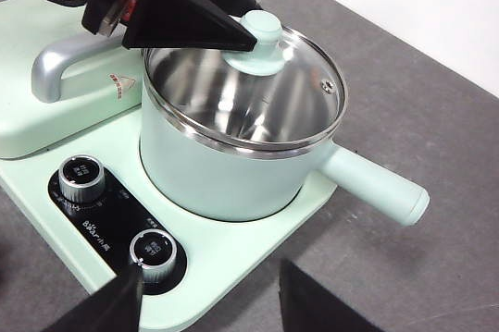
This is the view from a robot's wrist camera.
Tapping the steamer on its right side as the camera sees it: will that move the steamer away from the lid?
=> yes
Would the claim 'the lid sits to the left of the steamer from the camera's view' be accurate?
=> no
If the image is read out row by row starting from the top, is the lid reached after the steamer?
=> no
